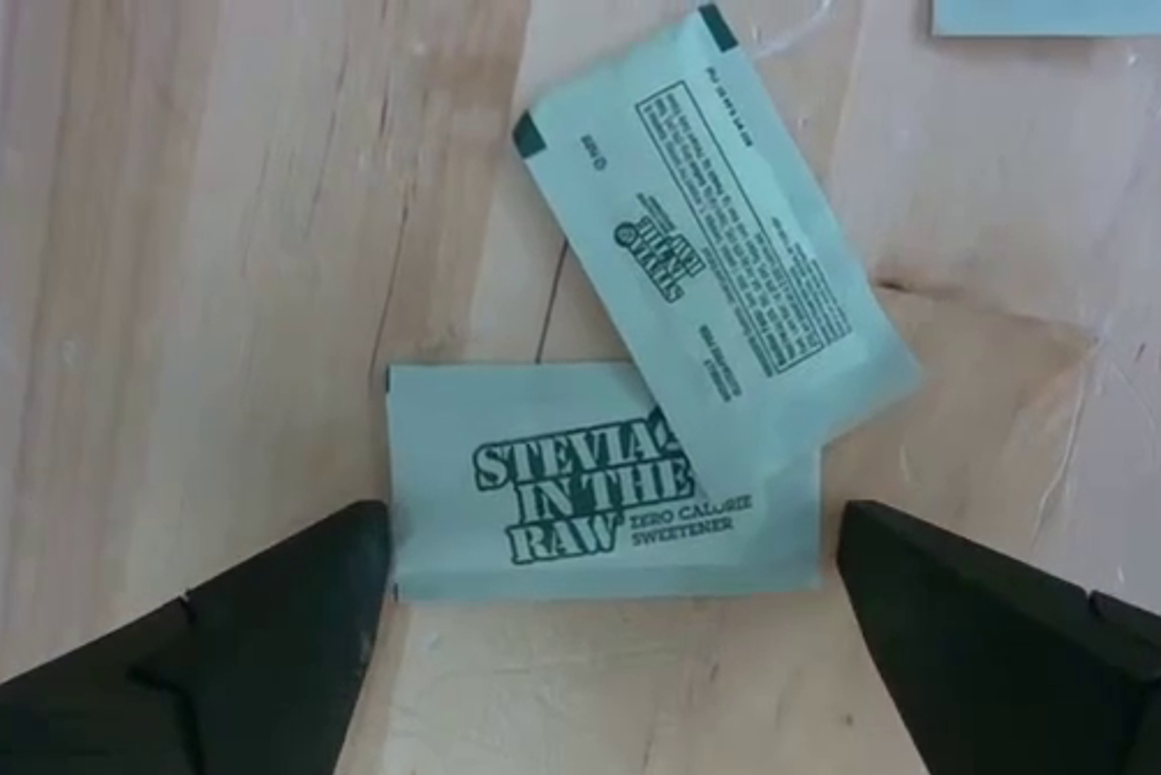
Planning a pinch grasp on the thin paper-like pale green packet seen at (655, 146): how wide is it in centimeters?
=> About 3.5 cm.
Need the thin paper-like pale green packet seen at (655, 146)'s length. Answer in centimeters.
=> About 6.2 cm.
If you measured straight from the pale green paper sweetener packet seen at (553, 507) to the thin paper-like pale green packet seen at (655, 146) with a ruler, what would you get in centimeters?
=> About 5.4 cm.
